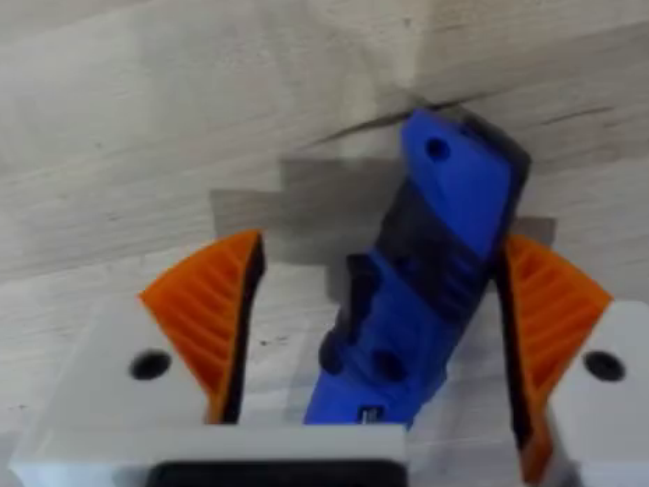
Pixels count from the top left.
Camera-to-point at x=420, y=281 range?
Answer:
0.166 m
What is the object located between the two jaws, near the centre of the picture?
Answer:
It is an elongated blue and black object that resembles a handheld tool.
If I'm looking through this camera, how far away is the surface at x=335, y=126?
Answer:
0.179 m
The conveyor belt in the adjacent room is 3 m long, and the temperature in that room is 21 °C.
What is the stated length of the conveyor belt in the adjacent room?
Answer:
The stated length of the conveyor belt is 3 m.
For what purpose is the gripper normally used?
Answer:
It is normally used for grasping and holding objects.
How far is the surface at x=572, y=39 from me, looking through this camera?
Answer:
0.153 m
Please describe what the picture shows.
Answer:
The picture shows a blue and black object lying on a pale, wood-patterned surface between the orange and white jaws of a gripper.
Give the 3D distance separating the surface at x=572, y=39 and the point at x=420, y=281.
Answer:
0.090 m
